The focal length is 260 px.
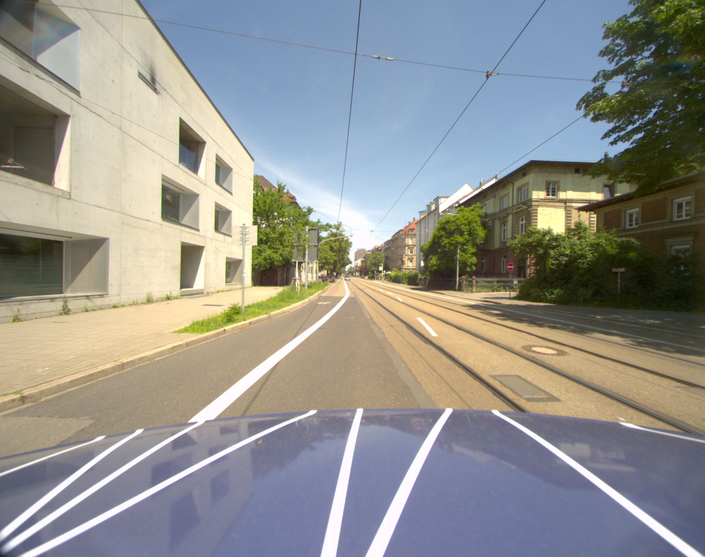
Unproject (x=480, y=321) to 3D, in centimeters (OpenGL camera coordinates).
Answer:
(468, -156, -945)

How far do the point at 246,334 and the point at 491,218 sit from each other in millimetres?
33641

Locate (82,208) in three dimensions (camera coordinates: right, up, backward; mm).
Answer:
(-9132, 2364, -9217)

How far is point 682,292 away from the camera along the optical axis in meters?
12.7

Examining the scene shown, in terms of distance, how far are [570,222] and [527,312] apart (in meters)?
20.6

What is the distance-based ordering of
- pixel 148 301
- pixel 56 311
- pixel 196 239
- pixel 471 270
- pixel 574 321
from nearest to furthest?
pixel 56 311
pixel 574 321
pixel 148 301
pixel 196 239
pixel 471 270

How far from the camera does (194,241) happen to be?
1578 centimetres

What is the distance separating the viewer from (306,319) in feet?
34.3

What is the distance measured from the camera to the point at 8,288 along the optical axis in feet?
25.0

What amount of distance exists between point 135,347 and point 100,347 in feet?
2.10

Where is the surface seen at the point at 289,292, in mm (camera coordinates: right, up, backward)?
(-3861, -852, -16381)

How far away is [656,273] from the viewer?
13.1 meters

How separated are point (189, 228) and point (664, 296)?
1020 inches

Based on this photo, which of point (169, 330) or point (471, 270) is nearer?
point (169, 330)

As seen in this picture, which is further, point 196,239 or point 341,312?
point 196,239

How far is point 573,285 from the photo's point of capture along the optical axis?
15.7 metres

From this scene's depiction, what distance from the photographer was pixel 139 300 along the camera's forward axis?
1174cm

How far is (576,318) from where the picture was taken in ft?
34.9

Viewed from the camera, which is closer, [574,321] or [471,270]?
[574,321]

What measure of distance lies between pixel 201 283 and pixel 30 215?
9387 millimetres

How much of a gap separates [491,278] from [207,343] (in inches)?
1143

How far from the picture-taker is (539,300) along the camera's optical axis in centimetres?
1700

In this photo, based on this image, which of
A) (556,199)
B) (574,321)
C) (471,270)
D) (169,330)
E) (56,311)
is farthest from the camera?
(471,270)
